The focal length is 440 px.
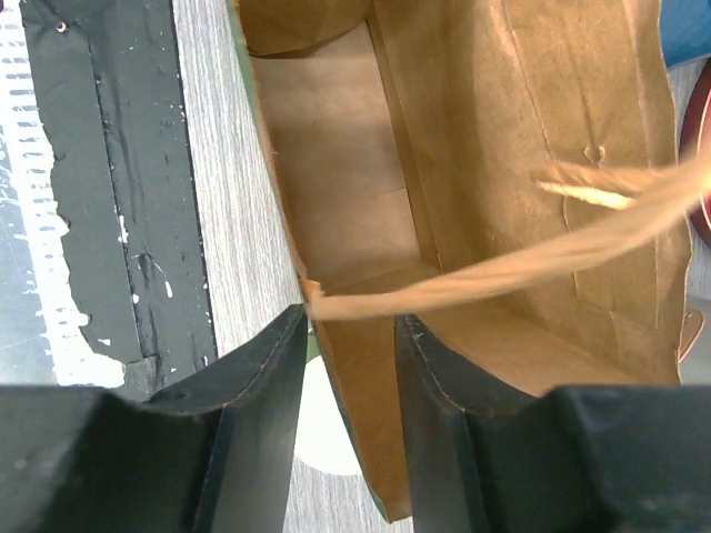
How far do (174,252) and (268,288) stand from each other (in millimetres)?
82

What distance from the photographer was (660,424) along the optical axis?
0.03m

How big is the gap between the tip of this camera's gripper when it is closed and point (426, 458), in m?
0.07

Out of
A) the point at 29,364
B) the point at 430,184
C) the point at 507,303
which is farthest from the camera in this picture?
the point at 29,364

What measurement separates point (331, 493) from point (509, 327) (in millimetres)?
308

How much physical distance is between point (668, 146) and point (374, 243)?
0.27 meters

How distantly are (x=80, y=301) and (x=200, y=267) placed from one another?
98 mm

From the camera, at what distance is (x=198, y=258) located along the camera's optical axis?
1.186ft

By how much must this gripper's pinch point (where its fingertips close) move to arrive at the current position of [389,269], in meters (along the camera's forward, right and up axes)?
(0.244, 0.032, 0.015)

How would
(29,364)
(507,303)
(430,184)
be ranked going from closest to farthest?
(507,303), (430,184), (29,364)

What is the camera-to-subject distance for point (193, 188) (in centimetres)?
35.1

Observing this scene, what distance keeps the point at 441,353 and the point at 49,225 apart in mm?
352

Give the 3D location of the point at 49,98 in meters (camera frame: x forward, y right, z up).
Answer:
(0.317, -0.227, 0.124)

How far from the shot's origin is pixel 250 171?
0.36 metres

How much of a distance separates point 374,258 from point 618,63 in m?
0.27

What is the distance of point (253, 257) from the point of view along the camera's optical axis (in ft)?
1.21

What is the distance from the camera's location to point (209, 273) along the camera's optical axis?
36.6cm

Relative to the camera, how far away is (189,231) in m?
0.36

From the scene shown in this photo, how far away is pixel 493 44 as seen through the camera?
17.0 centimetres

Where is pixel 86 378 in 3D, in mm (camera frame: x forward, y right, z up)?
(361, -227, -94)

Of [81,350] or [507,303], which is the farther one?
[81,350]

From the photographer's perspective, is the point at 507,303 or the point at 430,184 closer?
the point at 507,303

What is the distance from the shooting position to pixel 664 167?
0.425 ft

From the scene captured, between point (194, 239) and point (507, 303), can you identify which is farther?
point (194, 239)

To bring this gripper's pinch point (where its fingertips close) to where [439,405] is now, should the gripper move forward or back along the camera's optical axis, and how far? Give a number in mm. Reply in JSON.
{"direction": "back", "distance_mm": 79}

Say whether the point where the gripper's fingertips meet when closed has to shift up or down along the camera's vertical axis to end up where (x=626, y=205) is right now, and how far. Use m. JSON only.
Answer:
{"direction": "up", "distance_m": 0.037}

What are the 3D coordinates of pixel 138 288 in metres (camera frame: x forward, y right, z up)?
(0.357, -0.180, -0.018)
